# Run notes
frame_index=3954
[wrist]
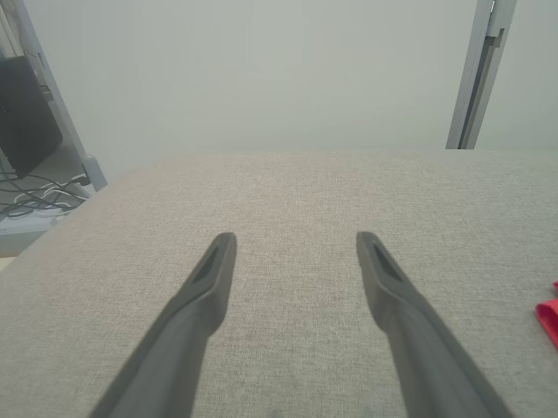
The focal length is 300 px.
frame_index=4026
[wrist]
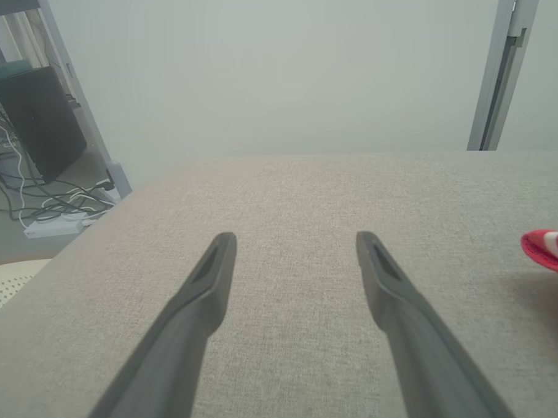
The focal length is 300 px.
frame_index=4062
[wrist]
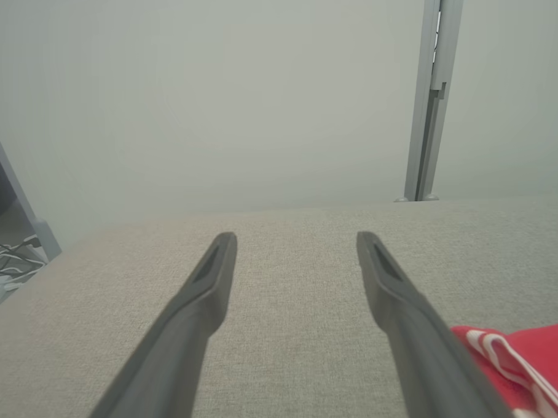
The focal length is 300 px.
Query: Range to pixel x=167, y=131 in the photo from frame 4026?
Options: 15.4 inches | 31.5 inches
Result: 31.5 inches
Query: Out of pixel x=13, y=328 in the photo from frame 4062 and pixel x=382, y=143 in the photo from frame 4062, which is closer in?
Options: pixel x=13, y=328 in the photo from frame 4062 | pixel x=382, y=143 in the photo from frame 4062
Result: pixel x=13, y=328 in the photo from frame 4062
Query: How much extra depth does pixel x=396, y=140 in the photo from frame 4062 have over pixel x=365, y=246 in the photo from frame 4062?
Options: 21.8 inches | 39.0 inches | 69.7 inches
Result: 21.8 inches
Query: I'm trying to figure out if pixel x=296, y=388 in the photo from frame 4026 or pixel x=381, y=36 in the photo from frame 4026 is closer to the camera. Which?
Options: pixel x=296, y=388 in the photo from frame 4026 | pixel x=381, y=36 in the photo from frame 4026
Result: pixel x=296, y=388 in the photo from frame 4026
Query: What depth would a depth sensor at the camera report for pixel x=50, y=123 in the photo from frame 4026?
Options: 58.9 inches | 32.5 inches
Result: 58.9 inches
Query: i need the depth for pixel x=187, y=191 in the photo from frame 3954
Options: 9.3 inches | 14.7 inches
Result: 14.7 inches
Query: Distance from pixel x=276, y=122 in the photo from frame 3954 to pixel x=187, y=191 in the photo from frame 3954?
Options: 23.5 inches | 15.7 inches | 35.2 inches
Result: 15.7 inches
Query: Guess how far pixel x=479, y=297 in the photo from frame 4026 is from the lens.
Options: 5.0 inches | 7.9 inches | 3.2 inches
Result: 7.9 inches
